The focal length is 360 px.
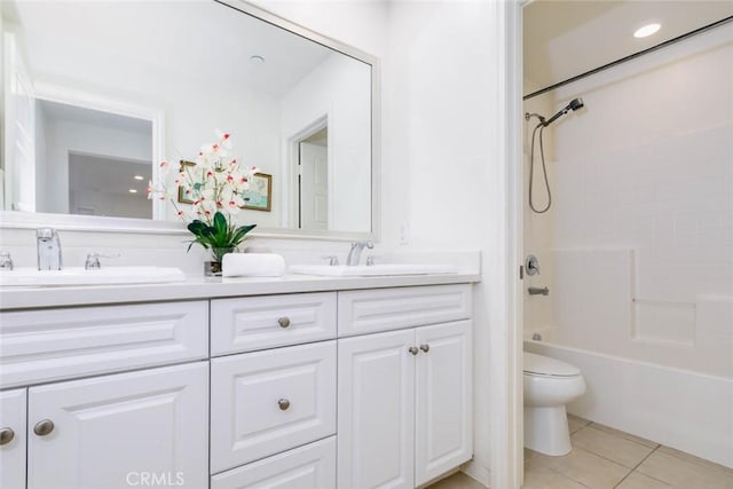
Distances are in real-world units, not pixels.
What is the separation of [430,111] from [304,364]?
131 centimetres

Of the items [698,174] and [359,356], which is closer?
[359,356]

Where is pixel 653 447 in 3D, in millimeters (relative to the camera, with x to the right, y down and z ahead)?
(1418, 1002, 1767)

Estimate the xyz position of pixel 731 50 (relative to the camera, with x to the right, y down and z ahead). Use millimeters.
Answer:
(1976, -1048, 1936)

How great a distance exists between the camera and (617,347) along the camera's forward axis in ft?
7.61

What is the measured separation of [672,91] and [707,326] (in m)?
1.39

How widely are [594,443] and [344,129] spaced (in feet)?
6.69

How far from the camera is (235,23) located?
1517mm

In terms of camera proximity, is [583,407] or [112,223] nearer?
[112,223]

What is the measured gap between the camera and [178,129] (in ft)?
4.52

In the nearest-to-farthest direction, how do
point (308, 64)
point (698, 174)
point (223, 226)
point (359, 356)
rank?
1. point (359, 356)
2. point (223, 226)
3. point (308, 64)
4. point (698, 174)

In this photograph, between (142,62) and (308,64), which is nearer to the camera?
(142,62)

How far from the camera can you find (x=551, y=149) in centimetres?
267

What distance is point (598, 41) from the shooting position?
210 centimetres

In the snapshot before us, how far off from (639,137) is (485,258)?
1667mm

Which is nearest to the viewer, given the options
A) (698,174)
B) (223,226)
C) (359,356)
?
(359,356)

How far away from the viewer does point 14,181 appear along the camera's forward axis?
1110 mm

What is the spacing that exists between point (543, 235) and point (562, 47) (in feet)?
4.00

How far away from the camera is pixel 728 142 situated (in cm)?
194

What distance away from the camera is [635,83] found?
2.29m

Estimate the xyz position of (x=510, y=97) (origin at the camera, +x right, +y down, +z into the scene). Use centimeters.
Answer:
(56, -57, 140)

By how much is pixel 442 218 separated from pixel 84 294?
1327mm

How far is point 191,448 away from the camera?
0.84 meters
